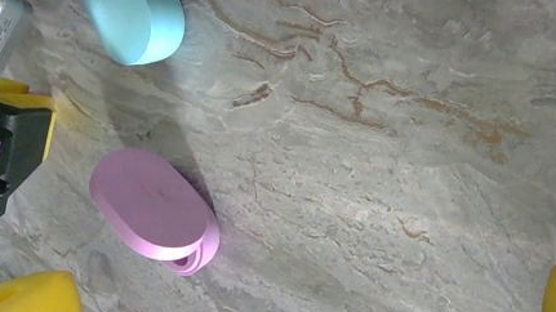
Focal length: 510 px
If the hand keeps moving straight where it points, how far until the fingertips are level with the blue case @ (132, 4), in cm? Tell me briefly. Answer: About 14.8 cm.
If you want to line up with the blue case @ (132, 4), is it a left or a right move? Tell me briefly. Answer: From what I can see, left.
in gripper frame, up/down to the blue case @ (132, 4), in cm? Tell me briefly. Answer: Just 1.6 cm up.
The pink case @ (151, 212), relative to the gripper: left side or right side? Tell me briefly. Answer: Left!
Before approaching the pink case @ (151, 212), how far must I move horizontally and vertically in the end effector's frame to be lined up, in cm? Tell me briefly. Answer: It's 6.7 cm left and 6.3 cm down.
